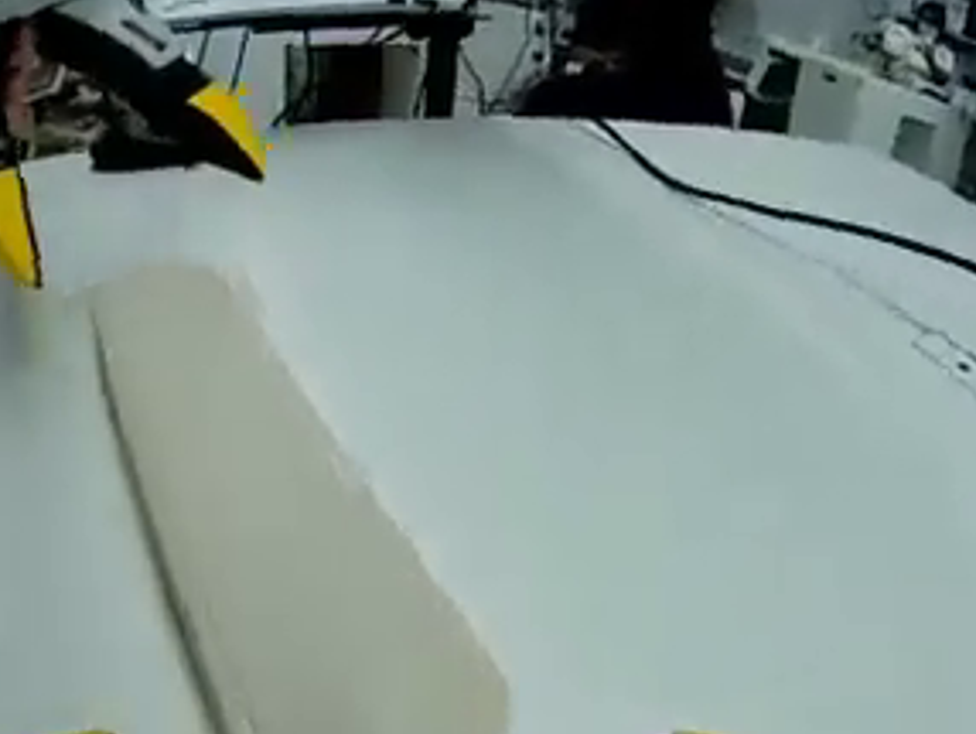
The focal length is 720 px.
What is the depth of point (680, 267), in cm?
39.0
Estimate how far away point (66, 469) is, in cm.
22.7
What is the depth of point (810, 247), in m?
0.448
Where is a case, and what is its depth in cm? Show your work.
Location: (278, 544)
Edge pixels: (161, 585), (380, 507)
Size in pixels = √((380 − 161)² + (585 − 507)²) = 232 px
Real size ≈ 6.9 cm
Distance = focal length × real size ÷ size in pixels = 720 × 6.9 ÷ 232 = 21.4 cm
